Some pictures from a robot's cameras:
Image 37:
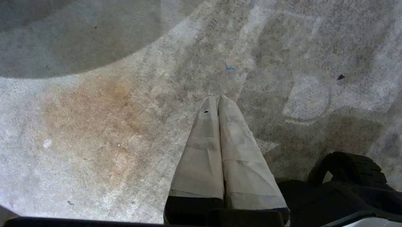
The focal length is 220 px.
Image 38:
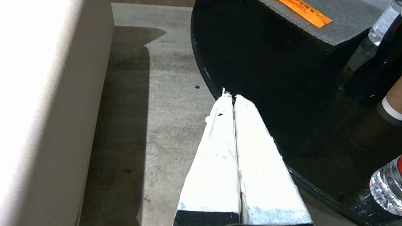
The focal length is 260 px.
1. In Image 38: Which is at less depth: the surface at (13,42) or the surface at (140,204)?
the surface at (13,42)
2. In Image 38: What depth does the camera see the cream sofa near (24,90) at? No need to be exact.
382 mm
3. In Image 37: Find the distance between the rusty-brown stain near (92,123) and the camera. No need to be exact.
503 mm
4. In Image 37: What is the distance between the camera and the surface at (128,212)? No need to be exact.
572 mm
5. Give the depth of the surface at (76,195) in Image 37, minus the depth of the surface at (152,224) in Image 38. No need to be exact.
-124 mm
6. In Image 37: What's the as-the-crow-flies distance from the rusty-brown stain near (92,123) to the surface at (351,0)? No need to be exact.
595 mm
